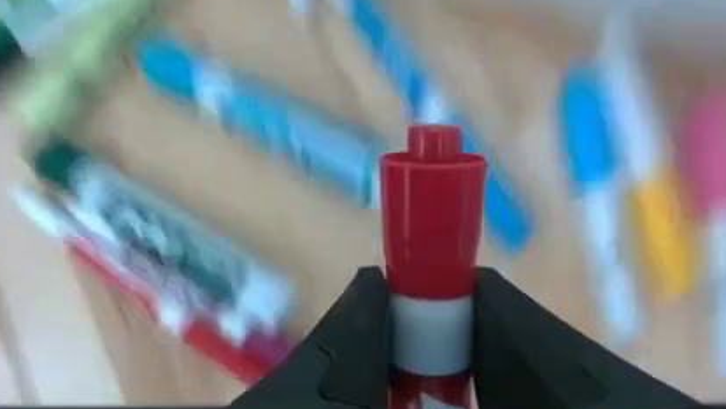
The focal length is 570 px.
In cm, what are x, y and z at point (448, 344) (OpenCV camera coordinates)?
(1.3, 2.2, 9.0)

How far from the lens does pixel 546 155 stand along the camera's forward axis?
197 mm

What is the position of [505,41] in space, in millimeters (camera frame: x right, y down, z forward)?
(52, -59, 202)

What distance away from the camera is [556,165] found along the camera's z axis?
0.20m

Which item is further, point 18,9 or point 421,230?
point 18,9

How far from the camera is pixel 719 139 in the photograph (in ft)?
0.61

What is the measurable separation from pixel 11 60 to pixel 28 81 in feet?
0.04

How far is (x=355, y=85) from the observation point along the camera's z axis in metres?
0.21

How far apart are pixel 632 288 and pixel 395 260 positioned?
0.13 meters

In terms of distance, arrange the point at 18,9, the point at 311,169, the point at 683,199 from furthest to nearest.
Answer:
1. the point at 18,9
2. the point at 311,169
3. the point at 683,199

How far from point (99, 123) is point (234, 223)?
0.242ft

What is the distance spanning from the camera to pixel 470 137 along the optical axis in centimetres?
20.3

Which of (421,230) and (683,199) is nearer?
(421,230)

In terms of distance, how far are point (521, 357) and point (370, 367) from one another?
0.02 m

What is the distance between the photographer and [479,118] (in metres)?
0.20

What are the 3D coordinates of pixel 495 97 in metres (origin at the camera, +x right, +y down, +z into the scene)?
(0.048, -0.038, 0.202)

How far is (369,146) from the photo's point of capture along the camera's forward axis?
210 mm

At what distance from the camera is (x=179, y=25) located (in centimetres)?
23.0

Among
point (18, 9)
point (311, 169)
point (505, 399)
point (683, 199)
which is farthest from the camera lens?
point (18, 9)

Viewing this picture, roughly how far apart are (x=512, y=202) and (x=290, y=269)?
0.279 feet

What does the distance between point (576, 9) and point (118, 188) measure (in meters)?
0.19

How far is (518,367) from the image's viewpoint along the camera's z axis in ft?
0.24

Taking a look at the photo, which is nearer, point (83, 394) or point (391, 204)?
point (391, 204)
